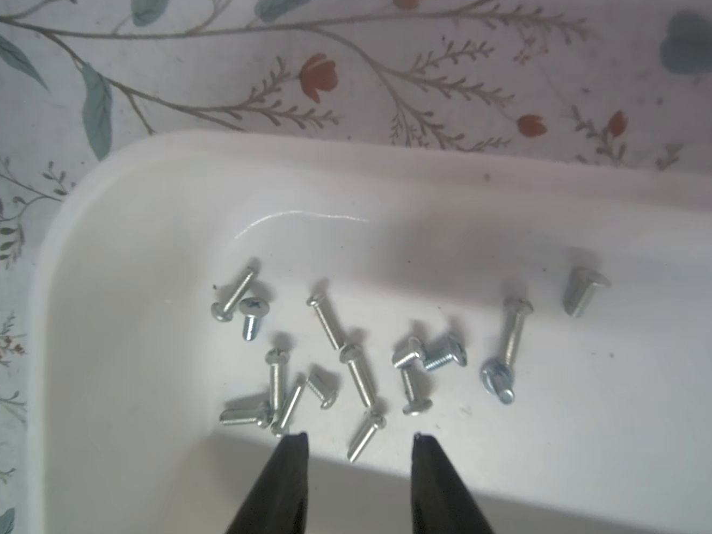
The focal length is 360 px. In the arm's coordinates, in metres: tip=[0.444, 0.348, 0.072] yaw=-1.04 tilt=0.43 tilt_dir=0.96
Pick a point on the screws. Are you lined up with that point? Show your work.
Screws: at (356, 372)
Going straight down, the gripper lands at: (383, 375)
Gap right in the picture ≈ -0.011 m
Gap up in the picture ≈ 0.002 m
Picture right, in the arm's axes = (cos(yaw), sin(yaw)) = (cos(-1.04), sin(-1.04)) = (0.506, -0.862)
Picture up, in the arm's axes = (-sin(yaw), cos(yaw)) = (0.862, 0.506)
Move = gap right × picture right + gap up × picture up = -0.011 × (0.506, -0.862) + 0.002 × (0.862, 0.506) = (-0.004, 0.010) m
Target = tip + move = (0.444, 0.348) + (-0.004, 0.010) = (0.440, 0.358) m
Length of the move = √((-0.004)² + 0.010²) = 0.011 m
Lined up (within 0.02 m)? 0.011 < 0.02, so yes
